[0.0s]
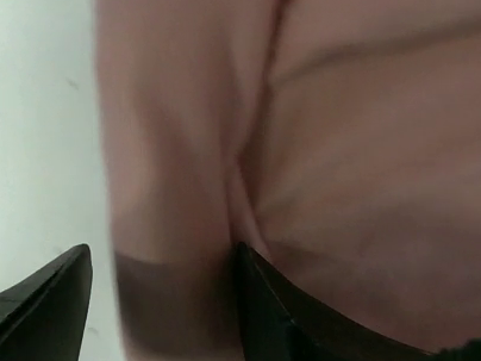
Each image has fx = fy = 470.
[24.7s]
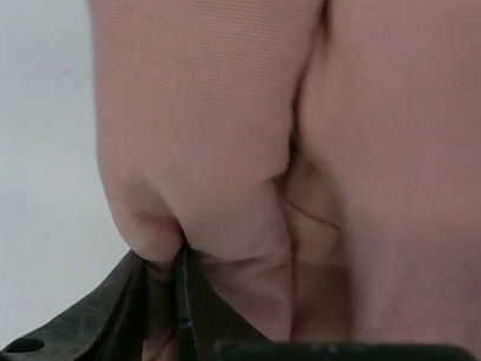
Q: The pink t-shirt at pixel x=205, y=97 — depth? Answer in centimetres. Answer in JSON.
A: {"answer_cm": 11.5}
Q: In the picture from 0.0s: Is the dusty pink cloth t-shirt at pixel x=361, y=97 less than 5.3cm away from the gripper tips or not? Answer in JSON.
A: {"answer": false}
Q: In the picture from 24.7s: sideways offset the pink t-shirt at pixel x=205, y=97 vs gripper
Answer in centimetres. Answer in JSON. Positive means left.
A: {"left_cm": -1.2}
